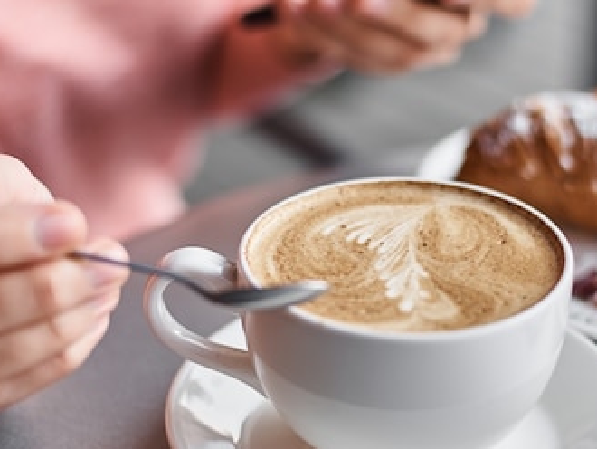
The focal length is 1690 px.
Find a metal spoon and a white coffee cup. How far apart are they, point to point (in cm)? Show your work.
Metal spoon: at (227, 294), depth ≈ 46.3 cm
White coffee cup: at (389, 363), depth ≈ 45.5 cm
Offset in the image plane ≈ 4.8 cm
Depth offset = 46.3 − 45.5 = 0.8 cm
Distance = √(offset in the image plane² + depth offset²) = √(4.8² + 0.8²) = 4.9 cm
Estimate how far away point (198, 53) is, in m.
0.794
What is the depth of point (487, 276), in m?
0.485
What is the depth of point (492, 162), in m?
0.661
